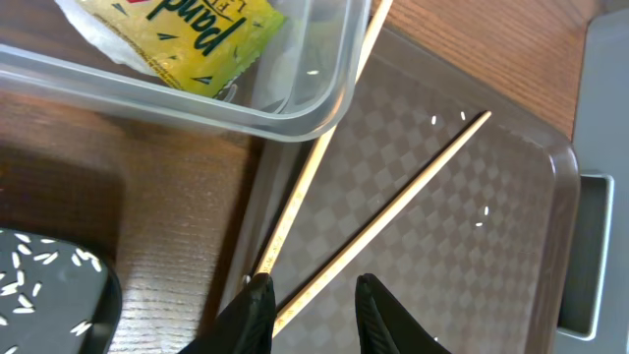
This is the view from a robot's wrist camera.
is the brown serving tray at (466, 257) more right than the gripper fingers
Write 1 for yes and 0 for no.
1
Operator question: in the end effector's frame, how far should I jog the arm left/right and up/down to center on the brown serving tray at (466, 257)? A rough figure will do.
Right: 12 centimetres / down: 10 centimetres.
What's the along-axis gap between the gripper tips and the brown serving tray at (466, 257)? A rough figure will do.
Approximately 13 centimetres.
